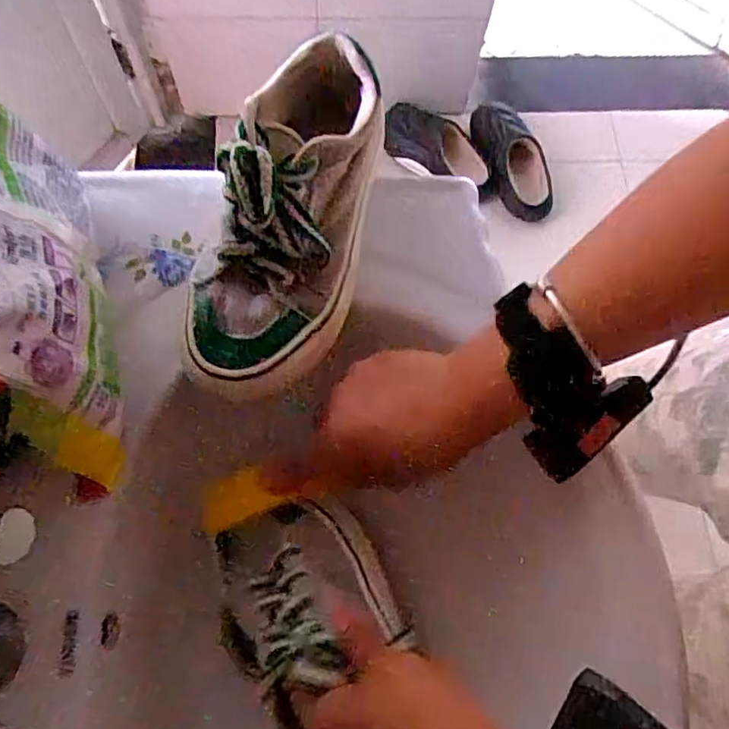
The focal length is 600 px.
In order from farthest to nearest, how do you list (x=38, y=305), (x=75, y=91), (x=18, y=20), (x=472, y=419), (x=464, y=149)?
(x=464, y=149) > (x=75, y=91) > (x=18, y=20) > (x=472, y=419) > (x=38, y=305)

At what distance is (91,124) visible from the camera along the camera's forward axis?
46.06 inches

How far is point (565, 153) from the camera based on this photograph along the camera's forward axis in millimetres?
1328

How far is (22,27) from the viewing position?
101.3 centimetres

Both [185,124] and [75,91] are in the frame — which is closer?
[75,91]

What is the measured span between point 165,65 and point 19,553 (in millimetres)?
1103

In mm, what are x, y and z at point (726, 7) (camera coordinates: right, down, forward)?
(765, -754, 1270)

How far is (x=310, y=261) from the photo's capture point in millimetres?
361

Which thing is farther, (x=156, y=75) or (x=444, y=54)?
(x=444, y=54)

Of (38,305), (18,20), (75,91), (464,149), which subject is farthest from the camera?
(464,149)

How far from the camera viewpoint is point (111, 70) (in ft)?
3.69

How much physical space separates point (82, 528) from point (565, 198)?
1278mm

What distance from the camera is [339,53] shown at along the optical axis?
37.9 centimetres

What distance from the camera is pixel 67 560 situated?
0.35m

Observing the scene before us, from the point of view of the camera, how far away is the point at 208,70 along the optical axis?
121.1 centimetres

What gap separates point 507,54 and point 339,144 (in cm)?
124.7

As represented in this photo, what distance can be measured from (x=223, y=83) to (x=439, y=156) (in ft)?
1.55

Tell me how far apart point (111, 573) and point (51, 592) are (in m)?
0.03

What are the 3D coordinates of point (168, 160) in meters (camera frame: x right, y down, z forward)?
(-0.427, -0.444, 1.309)

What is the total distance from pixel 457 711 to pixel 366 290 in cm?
24.8

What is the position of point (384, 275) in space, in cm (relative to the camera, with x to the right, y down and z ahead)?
(1.4, -6.0, 40.6)

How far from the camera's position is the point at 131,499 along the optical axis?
366 millimetres

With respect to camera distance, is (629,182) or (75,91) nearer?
(75,91)
